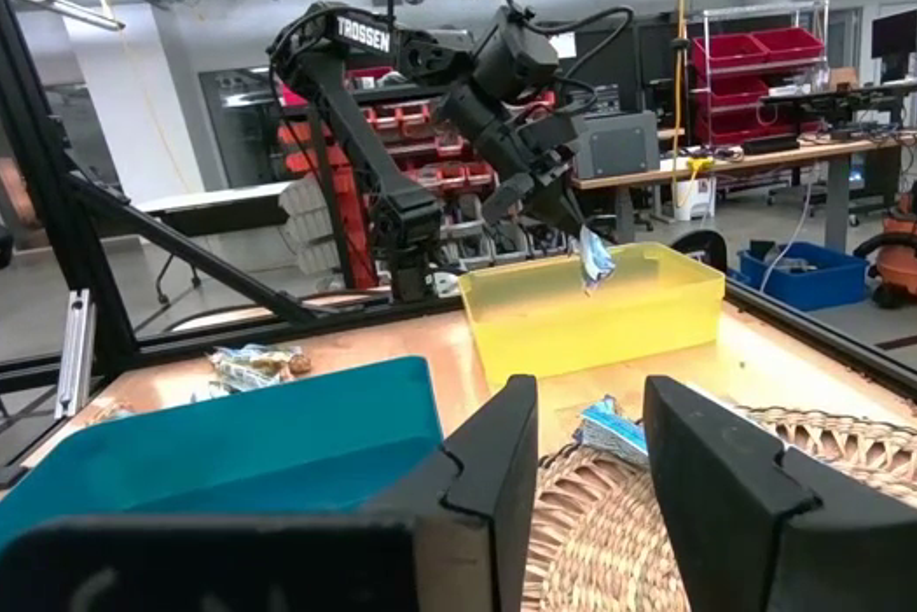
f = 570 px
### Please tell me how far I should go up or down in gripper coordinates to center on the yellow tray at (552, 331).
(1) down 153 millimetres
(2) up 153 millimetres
1

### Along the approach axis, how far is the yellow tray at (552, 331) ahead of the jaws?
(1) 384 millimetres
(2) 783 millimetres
1

